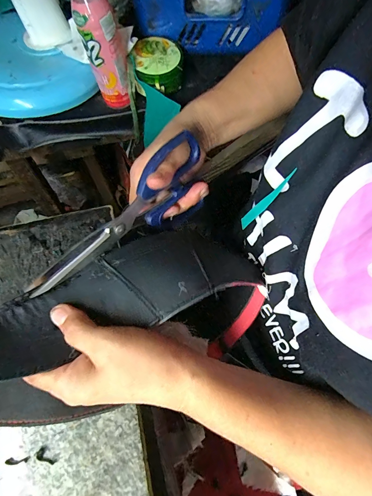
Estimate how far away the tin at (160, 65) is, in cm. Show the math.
Opposite edges: (162, 37), (163, 93)
True size ≈ 10.6 cm
Apparent size = √((163 − 162)² + (93 − 37)²) = 56 px
Focal length ≈ 290 px
Depth = focal length × true size / apparent size = 290 × 10.6 / 56 = 54.9 cm
